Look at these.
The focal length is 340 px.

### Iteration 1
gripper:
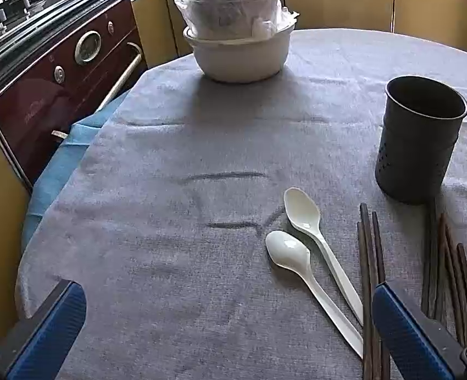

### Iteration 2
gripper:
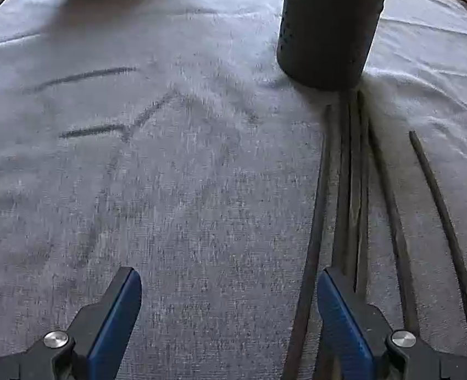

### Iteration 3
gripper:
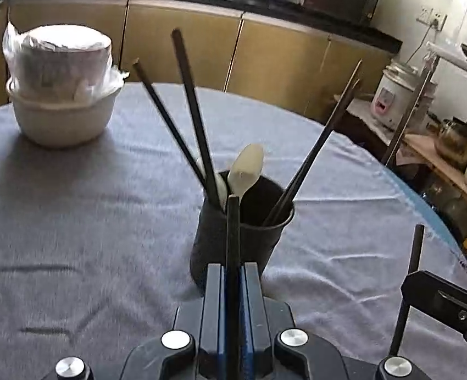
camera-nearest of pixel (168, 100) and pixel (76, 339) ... pixel (76, 339)
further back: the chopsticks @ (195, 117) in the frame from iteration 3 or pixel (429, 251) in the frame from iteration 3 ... pixel (429, 251) in the frame from iteration 3
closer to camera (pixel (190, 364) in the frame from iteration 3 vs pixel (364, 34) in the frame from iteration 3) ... pixel (190, 364) in the frame from iteration 3
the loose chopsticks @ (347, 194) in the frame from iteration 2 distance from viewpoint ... 191 millimeters
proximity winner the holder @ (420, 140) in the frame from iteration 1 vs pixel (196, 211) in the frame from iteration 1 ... the holder @ (420, 140) in the frame from iteration 1
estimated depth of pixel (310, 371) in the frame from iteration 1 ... 206 millimeters
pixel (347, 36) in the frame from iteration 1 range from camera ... 650 millimeters
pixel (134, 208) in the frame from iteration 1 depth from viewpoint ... 343 millimeters
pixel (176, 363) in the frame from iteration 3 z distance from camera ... 73 millimeters
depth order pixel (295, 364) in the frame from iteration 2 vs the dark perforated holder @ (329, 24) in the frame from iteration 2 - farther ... the dark perforated holder @ (329, 24) in the frame from iteration 2
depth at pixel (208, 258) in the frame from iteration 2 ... 164 millimeters
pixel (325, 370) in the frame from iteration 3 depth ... 67 millimeters
